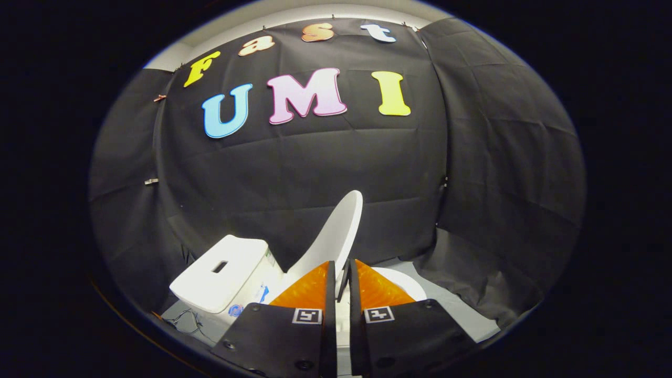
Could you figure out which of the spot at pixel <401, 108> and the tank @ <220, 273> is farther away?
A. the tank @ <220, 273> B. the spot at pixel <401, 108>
B
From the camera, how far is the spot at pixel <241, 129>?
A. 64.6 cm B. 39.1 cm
A
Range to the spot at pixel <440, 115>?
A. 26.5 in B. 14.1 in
A
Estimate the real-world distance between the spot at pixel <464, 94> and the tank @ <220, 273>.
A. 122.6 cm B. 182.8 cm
A
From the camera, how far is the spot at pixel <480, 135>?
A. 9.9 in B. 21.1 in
B
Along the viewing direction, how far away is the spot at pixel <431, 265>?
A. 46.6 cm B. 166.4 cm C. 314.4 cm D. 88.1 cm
D
